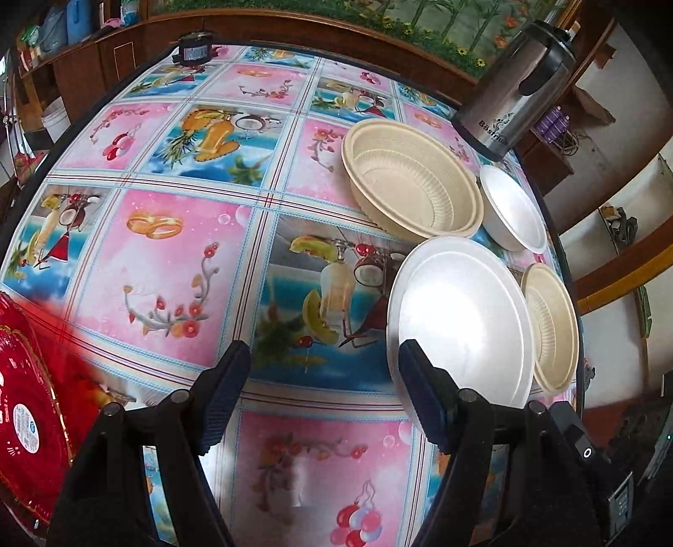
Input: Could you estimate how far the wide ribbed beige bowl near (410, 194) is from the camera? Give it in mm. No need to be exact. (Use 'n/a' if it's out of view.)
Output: approx. 256 mm
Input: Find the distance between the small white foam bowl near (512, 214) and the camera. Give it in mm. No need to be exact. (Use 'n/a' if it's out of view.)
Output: approx. 289 mm
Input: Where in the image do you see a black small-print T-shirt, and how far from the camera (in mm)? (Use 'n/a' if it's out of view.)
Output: n/a
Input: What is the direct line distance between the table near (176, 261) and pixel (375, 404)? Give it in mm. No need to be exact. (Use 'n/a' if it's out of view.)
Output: approx. 178 mm
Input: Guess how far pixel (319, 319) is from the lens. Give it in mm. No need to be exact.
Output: approx. 181 mm
